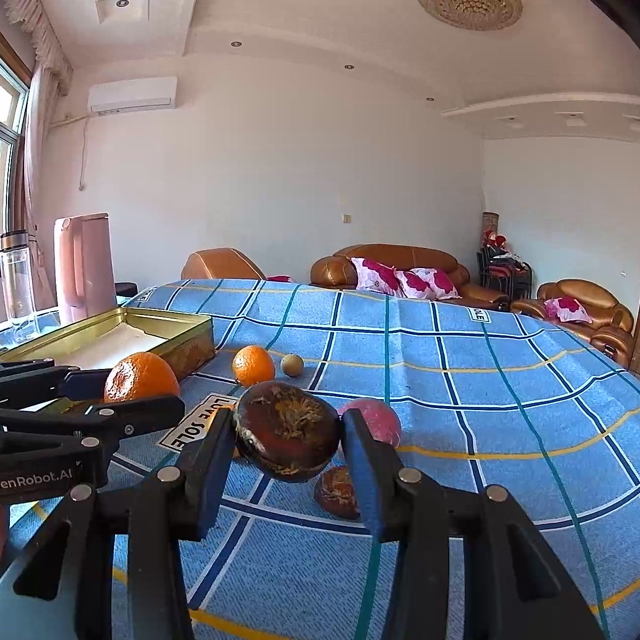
Which fits the blank to make this true, closer to or farther from: 'the dark brown round fruit at (x=287, y=431) is ___ the camera than the small yellowish round fruit at (x=292, y=364)'? -> closer to
If the dark brown round fruit at (x=287, y=431) and the small yellowish round fruit at (x=292, y=364) were towed in a line straight toward the camera, would the dark brown round fruit at (x=287, y=431) be in front? -> yes
